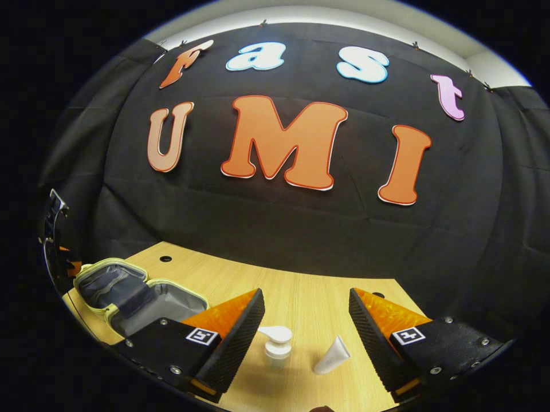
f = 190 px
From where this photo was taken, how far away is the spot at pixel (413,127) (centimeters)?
Roughly 42.8 cm
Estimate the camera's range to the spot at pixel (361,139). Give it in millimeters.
Roughly 479 mm
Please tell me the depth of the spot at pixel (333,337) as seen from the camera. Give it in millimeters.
Roughly 347 mm
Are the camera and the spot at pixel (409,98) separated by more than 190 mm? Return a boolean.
True
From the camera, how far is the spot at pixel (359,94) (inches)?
Roughly 17.2 in
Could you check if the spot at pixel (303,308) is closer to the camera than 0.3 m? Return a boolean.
False
